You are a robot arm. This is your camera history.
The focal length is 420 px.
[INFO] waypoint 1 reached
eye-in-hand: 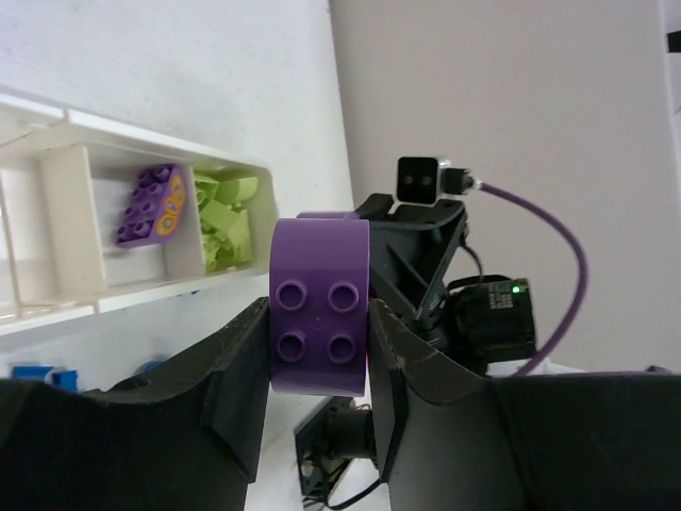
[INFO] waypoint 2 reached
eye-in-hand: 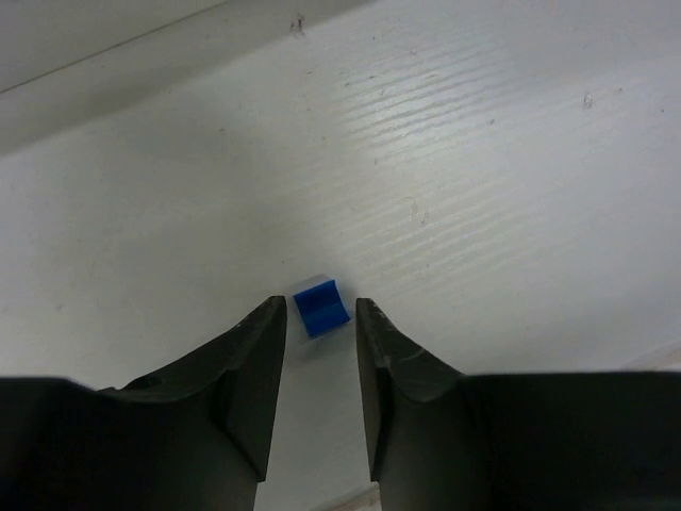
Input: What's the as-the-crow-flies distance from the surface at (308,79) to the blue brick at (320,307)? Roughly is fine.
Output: 8 centimetres
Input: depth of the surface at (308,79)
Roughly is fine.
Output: 15 centimetres
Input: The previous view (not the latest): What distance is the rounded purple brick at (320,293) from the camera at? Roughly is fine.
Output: 13 centimetres
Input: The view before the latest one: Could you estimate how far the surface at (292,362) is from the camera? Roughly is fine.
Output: 13 centimetres
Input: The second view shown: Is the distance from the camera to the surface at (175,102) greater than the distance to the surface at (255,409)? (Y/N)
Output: Y
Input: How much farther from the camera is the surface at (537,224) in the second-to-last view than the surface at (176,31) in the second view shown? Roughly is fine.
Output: 58 centimetres
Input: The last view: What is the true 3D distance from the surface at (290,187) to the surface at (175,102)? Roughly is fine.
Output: 5 centimetres
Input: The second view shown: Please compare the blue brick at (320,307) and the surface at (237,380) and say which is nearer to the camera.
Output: The surface at (237,380)
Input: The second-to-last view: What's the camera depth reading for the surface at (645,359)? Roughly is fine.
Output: 68 centimetres
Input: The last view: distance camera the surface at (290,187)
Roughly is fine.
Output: 15 centimetres
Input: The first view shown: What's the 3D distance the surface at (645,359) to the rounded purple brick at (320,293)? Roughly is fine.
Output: 76 centimetres
